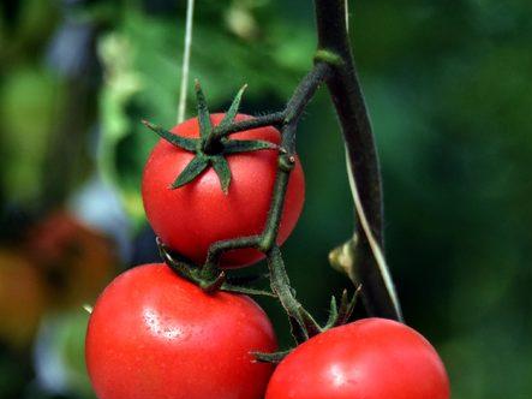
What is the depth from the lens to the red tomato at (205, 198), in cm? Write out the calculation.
Opposite edges: (141, 197), (305, 197)
Real size across the view ≈ 5.8 cm
Size in pixels = 305 − 141 = 164 px
Focal length ≈ 2610 px
Distance = focal length × real size ÷ size in pixels = 2610 × 5.8 ÷ 164 = 92.3 cm
